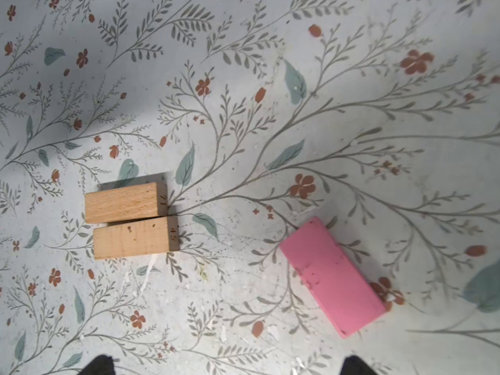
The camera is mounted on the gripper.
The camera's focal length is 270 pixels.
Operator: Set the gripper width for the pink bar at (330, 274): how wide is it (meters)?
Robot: Approximately 0.028 meters.
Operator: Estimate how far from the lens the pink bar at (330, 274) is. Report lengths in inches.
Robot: It's 6.0 inches away.
